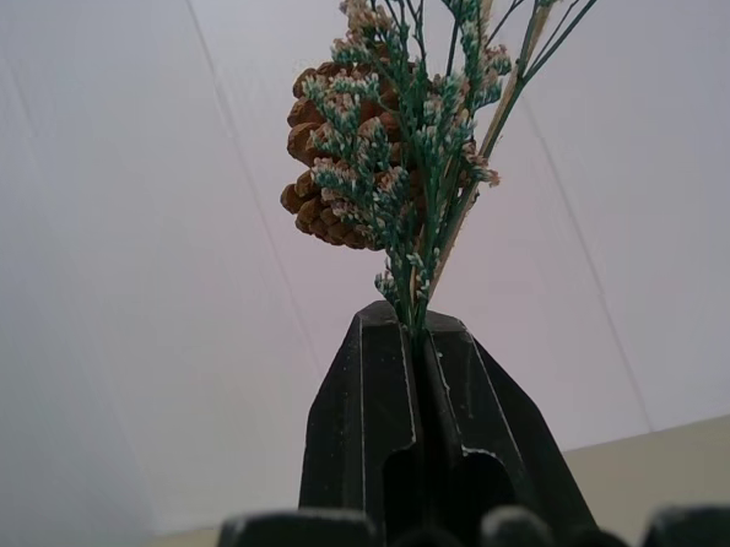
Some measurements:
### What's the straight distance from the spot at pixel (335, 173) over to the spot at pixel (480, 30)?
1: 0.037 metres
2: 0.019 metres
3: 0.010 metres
1

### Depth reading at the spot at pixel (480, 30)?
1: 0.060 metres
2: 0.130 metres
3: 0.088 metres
3

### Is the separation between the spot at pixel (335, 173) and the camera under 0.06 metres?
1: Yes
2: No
2

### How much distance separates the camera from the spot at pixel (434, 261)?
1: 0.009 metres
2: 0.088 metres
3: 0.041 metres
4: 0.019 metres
2

